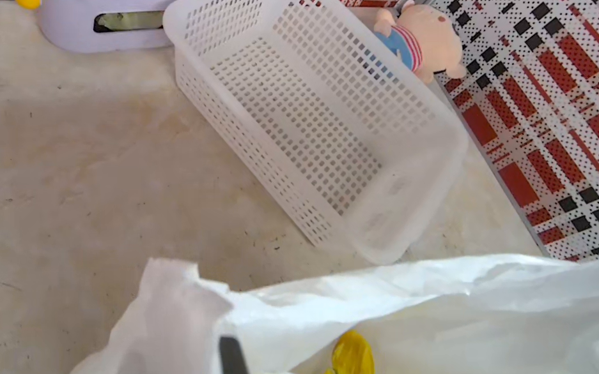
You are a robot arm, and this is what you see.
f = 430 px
**What is the depth separation between the spot at (124,253) and the spot at (296,134), the farther of the two, in centimetres? Roughly is fine. Reply in plain English.**
Depth-wise, the spot at (296,134) exceeds the spot at (124,253) by 17 centimeters.

**Estimate depth: the spot at (141,11). Give it in centimetres. Roughly is fine. Reply in plain English.**
The spot at (141,11) lies at roughly 46 centimeters from the camera.

**how far away is the spot at (204,210) from the camera in this shot
Give it in centimetres. Roughly is fine. Reply in plain English.**
The estimated depth of the spot at (204,210) from the camera is 49 centimeters.

**Of the two, the spot at (573,45) and the spot at (52,127), which is closest to the camera? Reply in plain English.**
The spot at (573,45) and the spot at (52,127) differ in depth, and the closer of them is the spot at (52,127).

**I'd like the distance from the camera to the spot at (133,163). Give it in centimetres. Roughly is fine. Reply in plain English.**
From where the picture was taken, the spot at (133,163) is about 47 centimeters away.

**So how far is the spot at (141,11) from the spot at (133,163), in centimetres? Roughly is fine. Reply in plain English.**
A string stretched from the spot at (141,11) to the spot at (133,163) would measure 17 centimeters.

